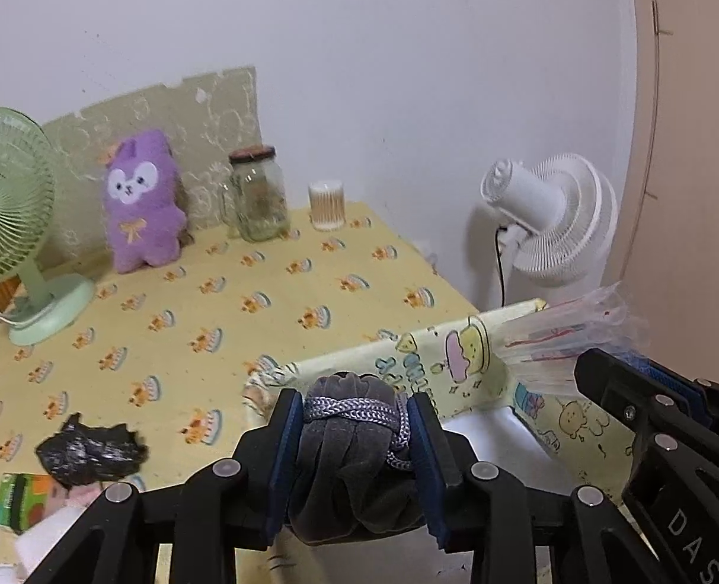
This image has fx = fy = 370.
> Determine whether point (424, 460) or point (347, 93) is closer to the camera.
That would be point (424, 460).
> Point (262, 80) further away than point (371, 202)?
No.
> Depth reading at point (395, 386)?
Maybe 20.4 cm.
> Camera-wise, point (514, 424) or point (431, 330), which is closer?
point (431, 330)
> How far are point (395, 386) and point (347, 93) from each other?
approx 55.6 cm
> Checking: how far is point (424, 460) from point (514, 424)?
That's roughly 19.2 cm.
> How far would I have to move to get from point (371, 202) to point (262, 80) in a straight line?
It's about 31.4 cm.
